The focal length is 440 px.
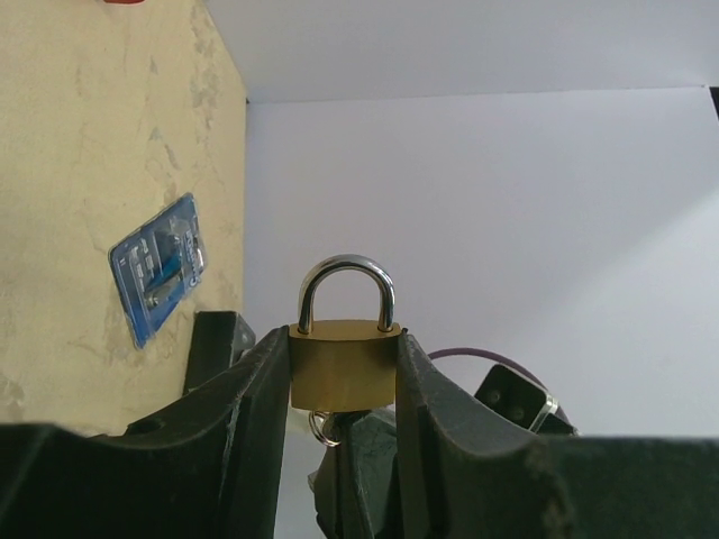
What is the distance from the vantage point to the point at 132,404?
39.9cm

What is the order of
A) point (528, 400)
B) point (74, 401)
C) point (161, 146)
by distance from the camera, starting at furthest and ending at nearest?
point (161, 146), point (74, 401), point (528, 400)

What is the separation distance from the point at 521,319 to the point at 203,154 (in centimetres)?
59.6

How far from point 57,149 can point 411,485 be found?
1.124 ft

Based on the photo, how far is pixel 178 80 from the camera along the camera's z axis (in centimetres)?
51.7

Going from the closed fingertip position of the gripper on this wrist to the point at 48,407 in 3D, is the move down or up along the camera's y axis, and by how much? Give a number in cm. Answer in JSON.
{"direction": "down", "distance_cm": 6.7}

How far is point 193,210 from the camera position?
547 mm

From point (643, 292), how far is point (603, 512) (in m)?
0.91

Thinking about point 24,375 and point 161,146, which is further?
point 161,146

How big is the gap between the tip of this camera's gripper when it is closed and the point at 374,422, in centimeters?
3.7

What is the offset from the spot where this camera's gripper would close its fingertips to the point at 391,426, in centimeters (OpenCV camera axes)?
(1.8, 3.5, 2.1)

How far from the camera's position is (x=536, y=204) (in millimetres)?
831

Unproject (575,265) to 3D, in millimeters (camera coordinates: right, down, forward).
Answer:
(388, -14, 809)

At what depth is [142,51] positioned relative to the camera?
1.421ft

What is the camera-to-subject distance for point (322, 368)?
5.58 inches

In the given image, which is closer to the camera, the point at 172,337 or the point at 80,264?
the point at 80,264

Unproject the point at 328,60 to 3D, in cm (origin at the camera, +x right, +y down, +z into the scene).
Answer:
(-6.6, -36.6, 74.9)

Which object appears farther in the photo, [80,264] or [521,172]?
[521,172]

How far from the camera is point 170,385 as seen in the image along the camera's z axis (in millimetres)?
475

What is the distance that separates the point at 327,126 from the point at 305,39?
7.62 inches

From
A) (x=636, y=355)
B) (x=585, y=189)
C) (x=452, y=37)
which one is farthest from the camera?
(x=585, y=189)

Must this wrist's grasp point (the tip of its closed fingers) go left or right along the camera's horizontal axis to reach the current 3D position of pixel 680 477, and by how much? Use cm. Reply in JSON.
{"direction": "right", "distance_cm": 3.1}

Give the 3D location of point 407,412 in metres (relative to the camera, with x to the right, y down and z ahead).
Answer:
(0.010, 0.033, 0.104)

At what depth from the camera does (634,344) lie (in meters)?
0.78

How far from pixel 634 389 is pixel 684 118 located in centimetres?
54.0

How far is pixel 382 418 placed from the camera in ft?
0.55

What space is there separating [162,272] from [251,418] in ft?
1.34
